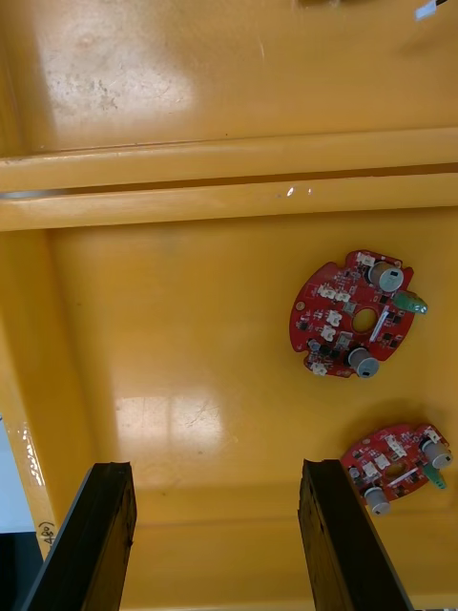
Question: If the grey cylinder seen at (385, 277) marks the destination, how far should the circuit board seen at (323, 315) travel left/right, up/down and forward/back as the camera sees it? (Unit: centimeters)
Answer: 3.2 cm right, 2.4 cm up, 2.1 cm back

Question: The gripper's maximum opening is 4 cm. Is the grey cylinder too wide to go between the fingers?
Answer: nope

